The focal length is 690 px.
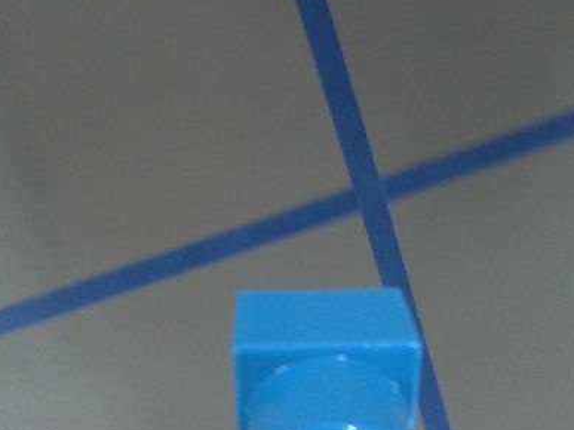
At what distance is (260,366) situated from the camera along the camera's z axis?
0.140 m

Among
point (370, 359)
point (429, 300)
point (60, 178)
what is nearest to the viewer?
point (370, 359)

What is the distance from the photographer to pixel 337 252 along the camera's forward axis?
0.891ft

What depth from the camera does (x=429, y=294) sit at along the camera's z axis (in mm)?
280

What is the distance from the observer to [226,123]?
0.840ft

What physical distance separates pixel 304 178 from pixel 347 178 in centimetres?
1.7

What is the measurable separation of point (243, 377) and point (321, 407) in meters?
0.020

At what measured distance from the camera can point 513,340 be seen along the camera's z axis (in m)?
0.288

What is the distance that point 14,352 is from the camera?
0.268m

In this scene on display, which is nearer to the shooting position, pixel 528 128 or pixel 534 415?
pixel 528 128

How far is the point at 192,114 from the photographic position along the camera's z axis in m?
0.254

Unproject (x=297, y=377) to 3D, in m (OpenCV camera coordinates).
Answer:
(0.002, 0.032, 0.136)

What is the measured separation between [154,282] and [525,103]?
6.21 inches

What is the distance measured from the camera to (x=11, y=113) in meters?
0.248

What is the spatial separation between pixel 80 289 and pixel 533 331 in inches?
7.26

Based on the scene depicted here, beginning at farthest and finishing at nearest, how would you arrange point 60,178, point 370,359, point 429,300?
1. point 429,300
2. point 60,178
3. point 370,359

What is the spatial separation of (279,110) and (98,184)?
0.240 feet

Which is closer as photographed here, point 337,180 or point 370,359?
point 370,359

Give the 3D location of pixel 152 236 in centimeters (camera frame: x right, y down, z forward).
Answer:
(-5.2, 0.8, 26.3)

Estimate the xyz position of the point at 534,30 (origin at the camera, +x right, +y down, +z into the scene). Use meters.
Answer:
(0.092, -0.068, 0.259)

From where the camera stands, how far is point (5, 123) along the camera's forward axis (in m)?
0.249

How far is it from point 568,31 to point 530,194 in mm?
62

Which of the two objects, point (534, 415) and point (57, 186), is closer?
point (57, 186)
